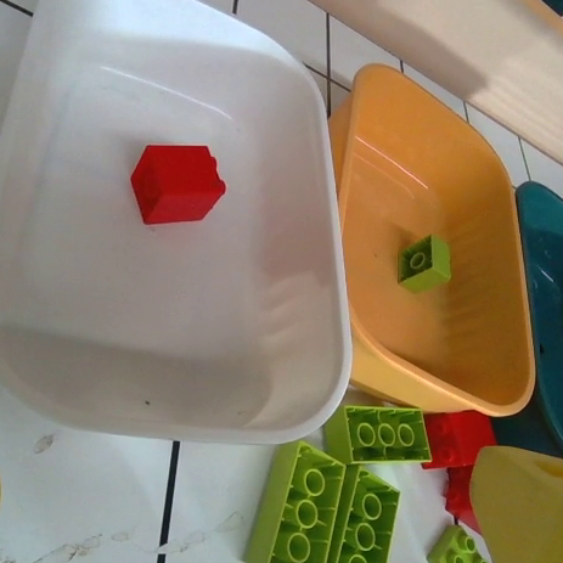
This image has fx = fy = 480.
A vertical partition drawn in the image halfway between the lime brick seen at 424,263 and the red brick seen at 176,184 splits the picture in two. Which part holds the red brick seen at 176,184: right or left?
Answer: Left.
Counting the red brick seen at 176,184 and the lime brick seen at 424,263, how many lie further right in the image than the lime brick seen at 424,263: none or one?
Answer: None.
